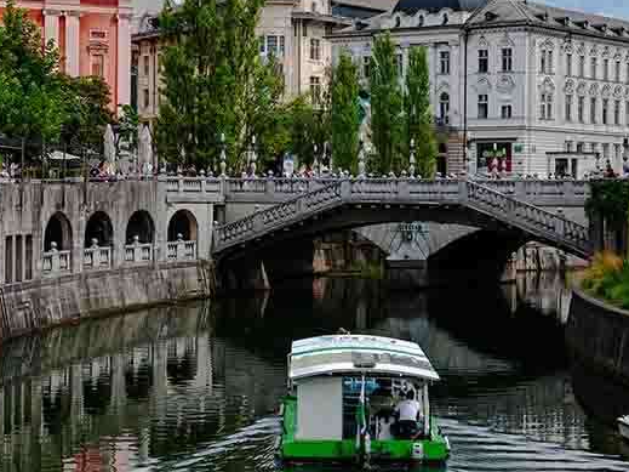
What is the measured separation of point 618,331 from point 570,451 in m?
15.5

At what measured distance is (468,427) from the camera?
4535 centimetres

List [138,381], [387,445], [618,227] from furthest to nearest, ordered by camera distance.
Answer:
1. [618,227]
2. [138,381]
3. [387,445]

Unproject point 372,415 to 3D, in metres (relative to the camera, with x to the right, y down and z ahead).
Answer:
(1.48, 4.54, 39.48)

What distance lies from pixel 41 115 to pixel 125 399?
104 feet

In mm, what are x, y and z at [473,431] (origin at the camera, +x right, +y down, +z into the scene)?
(4556, 5590, 44659)

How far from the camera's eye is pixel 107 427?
150ft

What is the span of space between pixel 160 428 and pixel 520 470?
39.1 ft

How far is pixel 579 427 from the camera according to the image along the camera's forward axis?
4567cm

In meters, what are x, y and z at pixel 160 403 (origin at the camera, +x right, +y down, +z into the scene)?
(-4.96, 5.39, 50.39)

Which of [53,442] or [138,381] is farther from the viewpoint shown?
[138,381]

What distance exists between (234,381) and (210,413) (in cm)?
719

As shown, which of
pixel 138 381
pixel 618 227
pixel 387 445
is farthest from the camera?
pixel 618 227

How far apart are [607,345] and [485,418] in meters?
11.4

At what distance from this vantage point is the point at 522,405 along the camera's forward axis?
165 ft

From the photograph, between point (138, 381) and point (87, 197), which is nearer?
point (138, 381)

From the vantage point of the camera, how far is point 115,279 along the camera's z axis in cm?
7644

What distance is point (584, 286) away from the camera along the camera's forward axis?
66.2m

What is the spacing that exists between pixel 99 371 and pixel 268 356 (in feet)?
26.6

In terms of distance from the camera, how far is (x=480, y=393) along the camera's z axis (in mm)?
53170

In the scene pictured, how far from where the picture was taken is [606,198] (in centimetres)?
7394

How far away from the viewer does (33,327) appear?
6565cm

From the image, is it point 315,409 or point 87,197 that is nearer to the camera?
point 315,409
